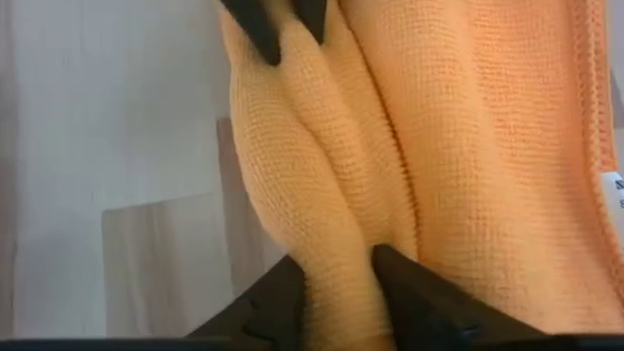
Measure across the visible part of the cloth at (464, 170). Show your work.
True span: about 10.3 cm
Edges: (253, 202), (613, 149)
Span in the image = sqrt((613 - 253)^2 + (202 - 149)^2) = 364 px
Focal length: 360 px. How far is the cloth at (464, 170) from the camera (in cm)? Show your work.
Depth = focal length * true span / span in the image = 360 * 10.3 / 364 = 10.2 cm
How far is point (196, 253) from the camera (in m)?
0.101
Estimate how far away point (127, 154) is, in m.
0.106
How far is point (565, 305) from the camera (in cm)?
9.7
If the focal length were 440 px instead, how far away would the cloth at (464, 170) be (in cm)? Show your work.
Depth = focal length * true span / span in the image = 440 * 10.3 / 364 = 12.5 cm
